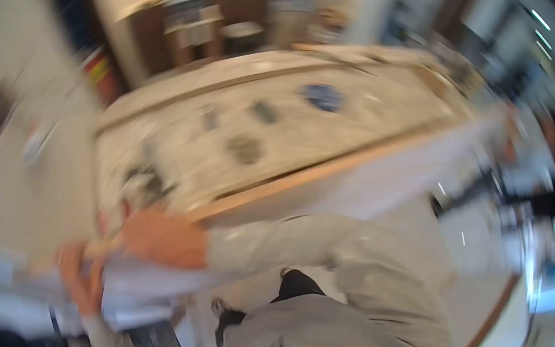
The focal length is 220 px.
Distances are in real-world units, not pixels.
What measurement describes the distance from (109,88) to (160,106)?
98.4 centimetres

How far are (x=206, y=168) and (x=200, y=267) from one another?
45.8 cm

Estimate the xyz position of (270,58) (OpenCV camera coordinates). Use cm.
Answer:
(-2.7, -53.1, 91.9)

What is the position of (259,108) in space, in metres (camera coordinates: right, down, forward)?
(-0.067, -0.248, 0.820)

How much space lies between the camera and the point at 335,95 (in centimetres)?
89.6

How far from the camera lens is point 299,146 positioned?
0.771 metres

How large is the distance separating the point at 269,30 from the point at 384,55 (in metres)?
1.040

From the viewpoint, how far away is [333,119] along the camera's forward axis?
2.787 feet

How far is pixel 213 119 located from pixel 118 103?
1.609 feet

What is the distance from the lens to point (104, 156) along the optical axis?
663 mm

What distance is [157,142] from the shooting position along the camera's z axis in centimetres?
71.2

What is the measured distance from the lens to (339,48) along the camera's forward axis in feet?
3.365

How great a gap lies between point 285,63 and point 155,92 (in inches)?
23.31

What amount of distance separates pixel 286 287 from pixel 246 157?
65.1 centimetres

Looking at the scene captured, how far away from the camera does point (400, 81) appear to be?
40.18 inches

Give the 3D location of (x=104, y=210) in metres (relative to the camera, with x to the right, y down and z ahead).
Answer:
(-0.591, 0.117, 0.576)

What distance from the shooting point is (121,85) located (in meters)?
1.417

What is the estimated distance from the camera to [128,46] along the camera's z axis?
4.351 feet
